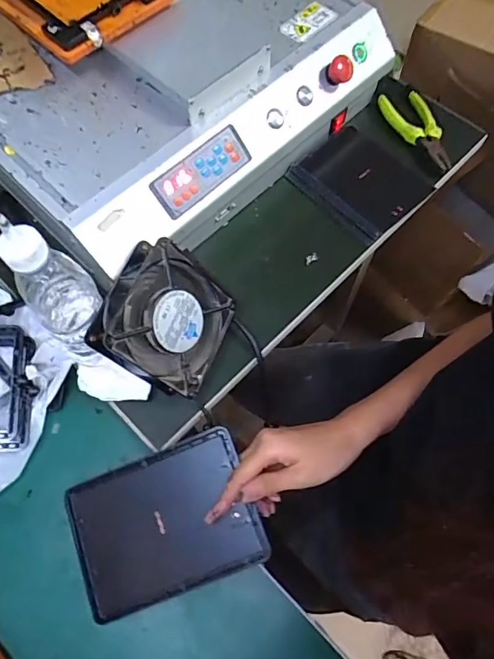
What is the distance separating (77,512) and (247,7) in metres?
0.581

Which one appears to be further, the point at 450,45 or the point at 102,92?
the point at 450,45

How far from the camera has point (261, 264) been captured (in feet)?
1.776

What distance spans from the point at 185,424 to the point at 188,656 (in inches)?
8.19

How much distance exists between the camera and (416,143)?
23.13 inches

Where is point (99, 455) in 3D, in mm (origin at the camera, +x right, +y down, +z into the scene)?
(-154, 131, 474)

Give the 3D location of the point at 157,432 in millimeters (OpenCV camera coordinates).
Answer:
(-92, 106, 470)

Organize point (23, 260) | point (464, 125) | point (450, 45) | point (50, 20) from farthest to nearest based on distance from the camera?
point (450, 45) → point (464, 125) → point (50, 20) → point (23, 260)

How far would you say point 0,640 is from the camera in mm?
405

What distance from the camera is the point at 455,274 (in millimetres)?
862

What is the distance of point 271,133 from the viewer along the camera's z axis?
50.3 cm

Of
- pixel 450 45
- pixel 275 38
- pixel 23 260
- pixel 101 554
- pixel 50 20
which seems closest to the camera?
pixel 23 260

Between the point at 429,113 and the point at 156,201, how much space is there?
39.4 cm

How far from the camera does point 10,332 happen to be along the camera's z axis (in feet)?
1.596

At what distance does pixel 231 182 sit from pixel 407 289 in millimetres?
628

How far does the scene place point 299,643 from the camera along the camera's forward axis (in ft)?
1.377

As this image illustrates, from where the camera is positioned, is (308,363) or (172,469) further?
(308,363)

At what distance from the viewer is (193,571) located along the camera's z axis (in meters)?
0.394

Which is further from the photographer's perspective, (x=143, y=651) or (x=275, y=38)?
(x=275, y=38)

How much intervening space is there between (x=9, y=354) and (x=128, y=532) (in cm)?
23.0

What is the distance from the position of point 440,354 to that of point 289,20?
0.414 meters

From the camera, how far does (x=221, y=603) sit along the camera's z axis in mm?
436

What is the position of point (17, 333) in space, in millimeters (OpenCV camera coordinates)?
(-246, 4, 488)
